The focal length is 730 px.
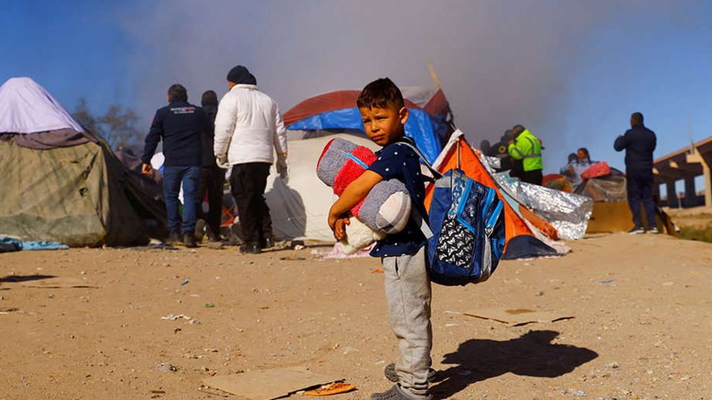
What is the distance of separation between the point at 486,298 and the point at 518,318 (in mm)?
877

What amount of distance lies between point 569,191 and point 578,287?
9.13 meters

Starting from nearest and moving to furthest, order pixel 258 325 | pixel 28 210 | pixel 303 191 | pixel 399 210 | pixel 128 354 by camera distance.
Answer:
pixel 399 210, pixel 128 354, pixel 258 325, pixel 28 210, pixel 303 191

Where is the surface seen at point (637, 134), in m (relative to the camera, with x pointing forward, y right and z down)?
(12.24, 4.69, -1.09)

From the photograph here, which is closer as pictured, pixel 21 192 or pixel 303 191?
pixel 21 192

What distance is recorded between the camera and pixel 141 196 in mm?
10097

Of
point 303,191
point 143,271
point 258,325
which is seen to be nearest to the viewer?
point 258,325

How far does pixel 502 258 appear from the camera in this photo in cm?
805

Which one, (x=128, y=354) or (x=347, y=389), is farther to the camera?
(x=128, y=354)

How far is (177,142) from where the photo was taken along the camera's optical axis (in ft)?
29.8

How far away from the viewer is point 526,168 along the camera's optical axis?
11.9m

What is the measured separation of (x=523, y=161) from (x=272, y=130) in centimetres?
502

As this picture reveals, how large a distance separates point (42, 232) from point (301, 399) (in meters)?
6.15

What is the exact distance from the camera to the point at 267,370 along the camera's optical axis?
385cm

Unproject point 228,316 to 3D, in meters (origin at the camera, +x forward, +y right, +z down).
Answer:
(5.32, -0.92, 0.84)

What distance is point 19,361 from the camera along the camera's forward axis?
376cm

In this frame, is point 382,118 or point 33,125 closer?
point 382,118

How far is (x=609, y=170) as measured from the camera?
1501 centimetres

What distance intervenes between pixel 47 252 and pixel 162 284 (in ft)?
6.99

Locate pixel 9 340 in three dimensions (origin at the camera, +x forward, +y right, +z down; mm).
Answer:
(4196, -1981, 805)

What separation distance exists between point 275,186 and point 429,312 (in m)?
7.67

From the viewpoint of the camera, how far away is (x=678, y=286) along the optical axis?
20.0 feet

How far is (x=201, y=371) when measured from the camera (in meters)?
3.85
